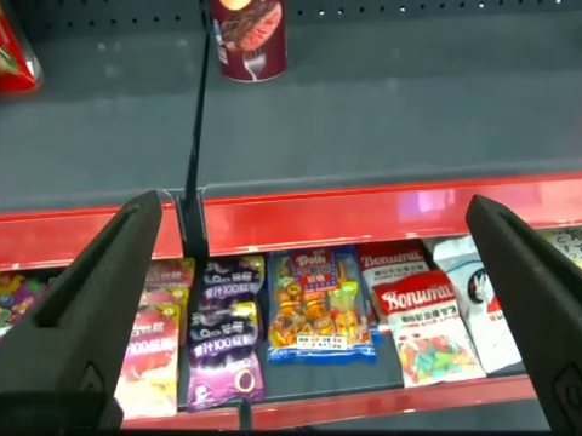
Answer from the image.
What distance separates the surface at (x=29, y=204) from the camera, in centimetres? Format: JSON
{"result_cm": 26.3}
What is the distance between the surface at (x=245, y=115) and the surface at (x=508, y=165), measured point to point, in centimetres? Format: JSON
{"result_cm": 20.5}
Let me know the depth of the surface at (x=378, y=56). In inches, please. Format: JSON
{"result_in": 16.2}
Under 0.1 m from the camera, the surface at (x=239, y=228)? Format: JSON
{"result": false}
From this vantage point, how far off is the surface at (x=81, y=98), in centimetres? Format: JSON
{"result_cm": 36.4}
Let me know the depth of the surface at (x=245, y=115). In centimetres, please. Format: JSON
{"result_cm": 33.4}
